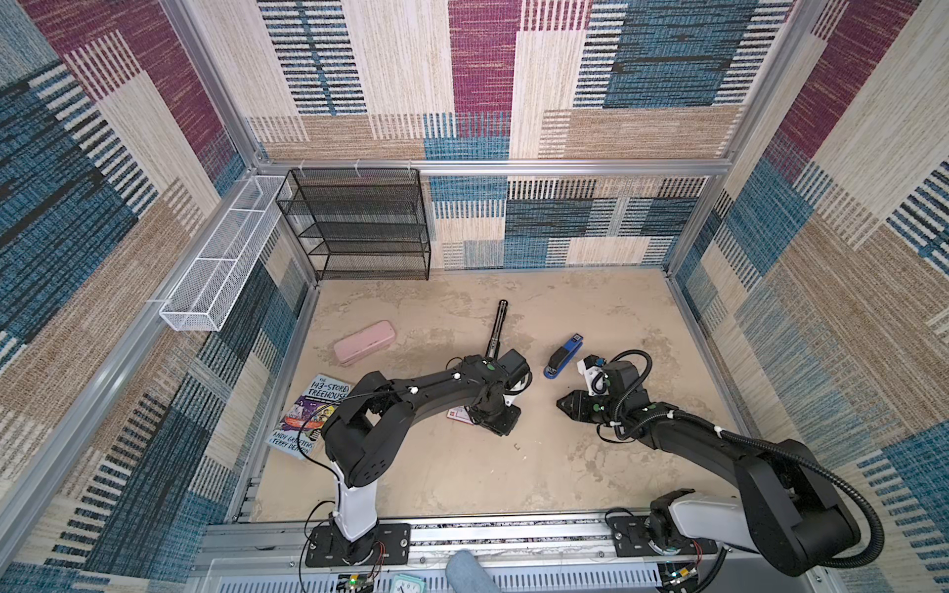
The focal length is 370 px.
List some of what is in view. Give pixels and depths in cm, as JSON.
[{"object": "black mesh shelf rack", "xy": [355, 224], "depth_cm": 112.7}, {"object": "grey rounded object", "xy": [462, 563], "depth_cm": 69.9}, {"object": "white wire basket", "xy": [205, 293], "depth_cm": 71.9}]
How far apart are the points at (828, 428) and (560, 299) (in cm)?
66.8
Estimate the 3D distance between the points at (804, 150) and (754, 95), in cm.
19.7
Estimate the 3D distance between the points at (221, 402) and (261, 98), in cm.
68.2
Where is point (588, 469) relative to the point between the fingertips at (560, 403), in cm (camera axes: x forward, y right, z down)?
-5.7, 5.1, 13.3
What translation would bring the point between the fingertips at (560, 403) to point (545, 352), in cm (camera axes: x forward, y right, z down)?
14.1, -1.1, -10.7
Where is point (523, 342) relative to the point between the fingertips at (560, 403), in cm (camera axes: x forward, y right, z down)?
16.4, -7.0, -13.4
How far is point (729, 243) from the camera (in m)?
1.01
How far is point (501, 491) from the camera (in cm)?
81.0
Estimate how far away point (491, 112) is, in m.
0.88
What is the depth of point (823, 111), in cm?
72.3
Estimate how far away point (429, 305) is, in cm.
116.2
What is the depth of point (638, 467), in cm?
84.8
